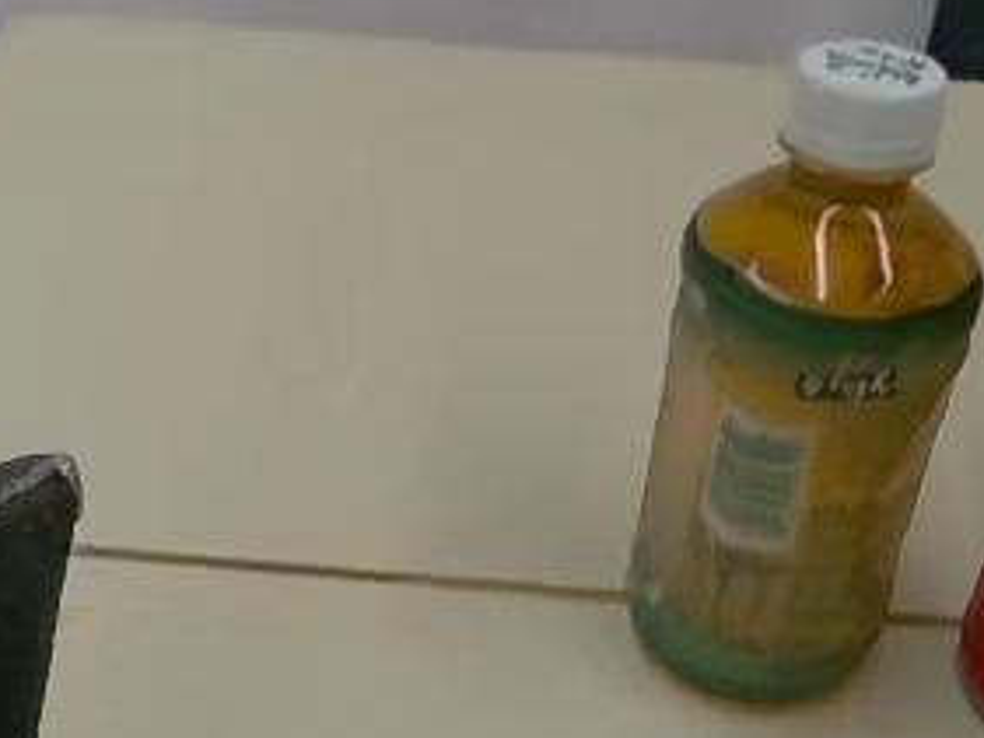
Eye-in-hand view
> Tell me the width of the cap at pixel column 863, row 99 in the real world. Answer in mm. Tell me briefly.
27 mm, roughly.
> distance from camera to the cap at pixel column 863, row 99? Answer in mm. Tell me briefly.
252 mm, roughly.
